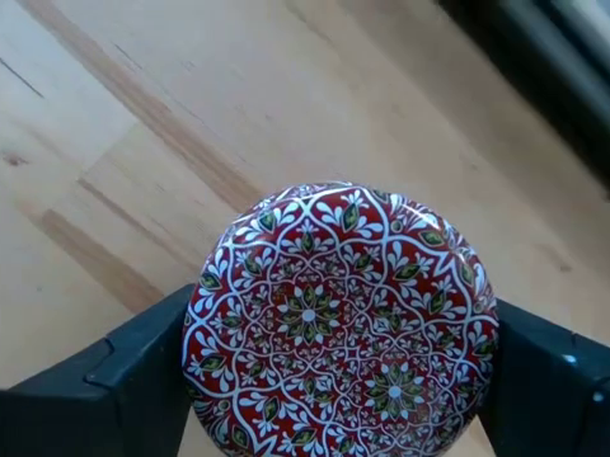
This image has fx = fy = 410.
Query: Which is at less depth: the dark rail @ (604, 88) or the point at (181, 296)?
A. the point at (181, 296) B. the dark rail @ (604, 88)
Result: A.
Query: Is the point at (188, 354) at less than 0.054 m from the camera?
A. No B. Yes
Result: A.
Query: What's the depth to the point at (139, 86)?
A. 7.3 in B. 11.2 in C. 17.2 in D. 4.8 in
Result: D.
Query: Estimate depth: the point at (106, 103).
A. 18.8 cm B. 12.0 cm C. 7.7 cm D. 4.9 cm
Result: B.
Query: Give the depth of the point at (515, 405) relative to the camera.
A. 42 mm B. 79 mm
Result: B.
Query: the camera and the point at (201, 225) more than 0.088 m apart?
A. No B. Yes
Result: B.
